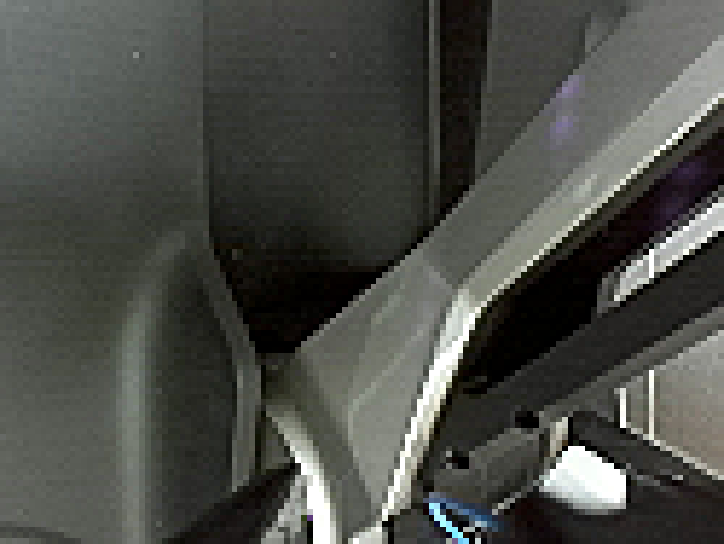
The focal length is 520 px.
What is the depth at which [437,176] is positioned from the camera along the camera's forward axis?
1.180 ft

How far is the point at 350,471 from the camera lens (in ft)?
0.674

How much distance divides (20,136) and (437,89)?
25.3cm

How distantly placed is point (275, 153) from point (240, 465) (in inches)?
6.22

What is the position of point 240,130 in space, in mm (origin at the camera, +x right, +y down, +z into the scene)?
(-61, -72, 263)

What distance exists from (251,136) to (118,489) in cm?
17.8

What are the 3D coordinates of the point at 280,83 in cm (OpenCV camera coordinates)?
(-4.3, -9.9, 27.6)

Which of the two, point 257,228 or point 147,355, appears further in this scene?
point 257,228

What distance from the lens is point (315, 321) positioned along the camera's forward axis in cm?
28.6

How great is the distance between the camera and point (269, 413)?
21.9 cm

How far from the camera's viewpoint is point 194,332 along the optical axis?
0.215 metres

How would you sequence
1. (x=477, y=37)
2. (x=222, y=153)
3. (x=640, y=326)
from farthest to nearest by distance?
(x=477, y=37), (x=222, y=153), (x=640, y=326)

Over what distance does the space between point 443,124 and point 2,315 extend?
0.275 metres

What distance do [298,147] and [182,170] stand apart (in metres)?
0.087

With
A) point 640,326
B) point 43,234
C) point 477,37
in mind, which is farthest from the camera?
point 477,37

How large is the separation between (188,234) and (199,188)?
2.0cm

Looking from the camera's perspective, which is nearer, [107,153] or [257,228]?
[107,153]

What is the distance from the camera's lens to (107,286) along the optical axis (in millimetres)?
204

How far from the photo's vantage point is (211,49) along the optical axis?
249 millimetres

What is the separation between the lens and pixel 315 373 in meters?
0.223

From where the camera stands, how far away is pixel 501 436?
0.170m

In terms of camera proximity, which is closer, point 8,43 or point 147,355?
point 8,43

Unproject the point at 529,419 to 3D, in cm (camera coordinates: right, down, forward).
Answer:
(5.4, 4.7, 16.5)
